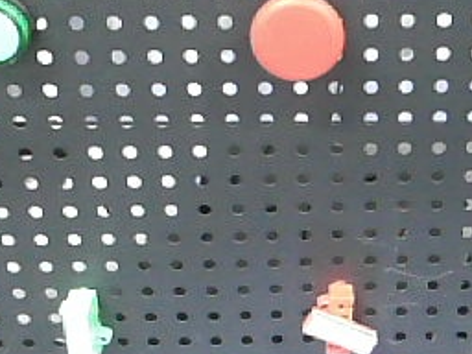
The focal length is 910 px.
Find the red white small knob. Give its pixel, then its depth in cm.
(332, 321), 44.8 cm
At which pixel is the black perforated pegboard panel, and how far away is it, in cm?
(192, 118), 41.0 cm
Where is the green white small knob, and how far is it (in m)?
(87, 334), 0.444 m
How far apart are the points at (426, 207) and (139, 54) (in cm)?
15.1
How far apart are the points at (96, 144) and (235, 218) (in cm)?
7.3
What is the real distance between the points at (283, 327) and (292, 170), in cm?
9.1
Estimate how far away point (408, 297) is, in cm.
45.8
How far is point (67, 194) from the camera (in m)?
0.427
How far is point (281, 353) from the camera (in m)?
0.472
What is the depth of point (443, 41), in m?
0.397
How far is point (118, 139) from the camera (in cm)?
41.4
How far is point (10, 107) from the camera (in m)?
0.410
